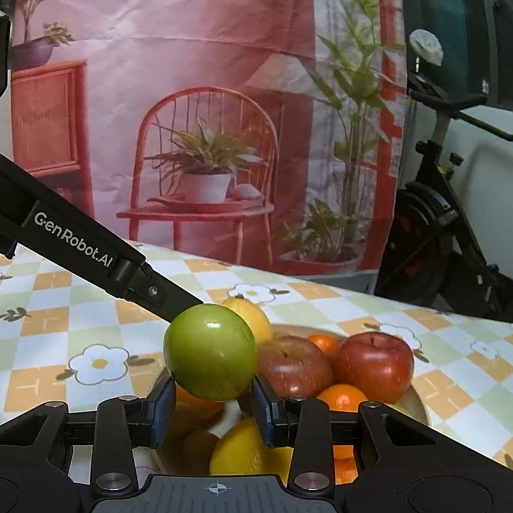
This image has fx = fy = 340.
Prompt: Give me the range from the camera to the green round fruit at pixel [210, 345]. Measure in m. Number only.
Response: 0.123

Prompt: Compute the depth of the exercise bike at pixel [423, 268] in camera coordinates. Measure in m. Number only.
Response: 1.078

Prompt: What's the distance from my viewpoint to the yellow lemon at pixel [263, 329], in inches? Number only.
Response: 9.4

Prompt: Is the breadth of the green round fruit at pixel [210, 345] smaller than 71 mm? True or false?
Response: true

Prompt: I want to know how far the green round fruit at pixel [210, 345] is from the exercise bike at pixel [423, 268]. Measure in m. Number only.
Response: 1.241

